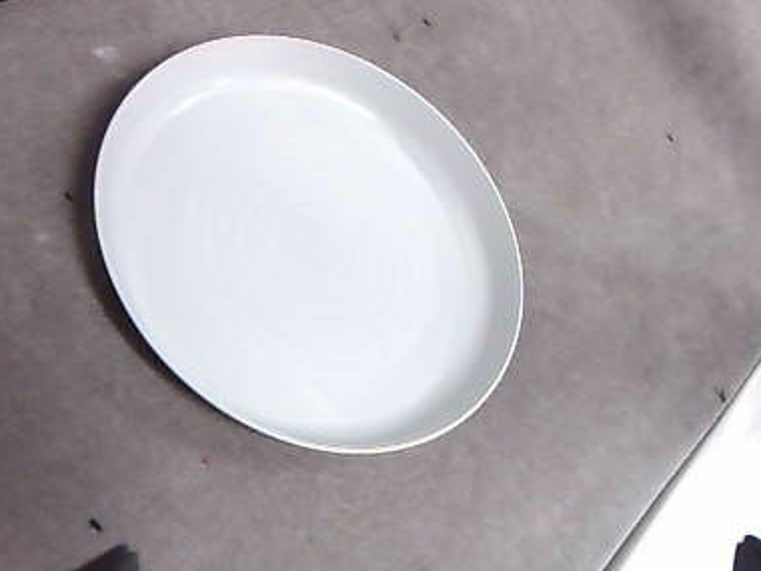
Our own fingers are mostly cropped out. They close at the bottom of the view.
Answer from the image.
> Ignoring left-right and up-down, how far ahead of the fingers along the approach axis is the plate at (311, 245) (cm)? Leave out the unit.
26.9
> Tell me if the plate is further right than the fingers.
No.
